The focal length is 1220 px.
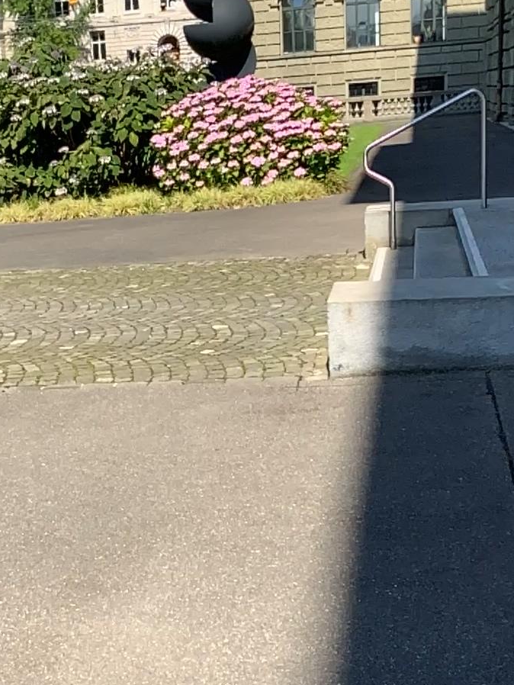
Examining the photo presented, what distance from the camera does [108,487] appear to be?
4869mm

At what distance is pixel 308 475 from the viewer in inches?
190

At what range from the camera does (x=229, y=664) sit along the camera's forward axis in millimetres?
3322

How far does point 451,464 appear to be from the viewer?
15.9ft

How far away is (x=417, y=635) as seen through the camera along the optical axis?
3.42m
